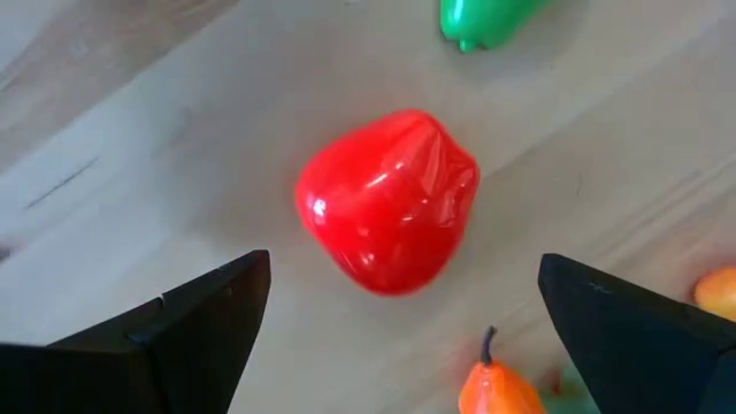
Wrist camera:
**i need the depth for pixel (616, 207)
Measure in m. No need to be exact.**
roughly 0.14 meters

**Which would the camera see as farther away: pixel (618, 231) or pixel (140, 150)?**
pixel (618, 231)

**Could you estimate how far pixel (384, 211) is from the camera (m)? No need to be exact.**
roughly 0.10 meters

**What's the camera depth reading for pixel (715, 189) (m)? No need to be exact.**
roughly 0.14 meters

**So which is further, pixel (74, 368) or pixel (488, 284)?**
pixel (488, 284)

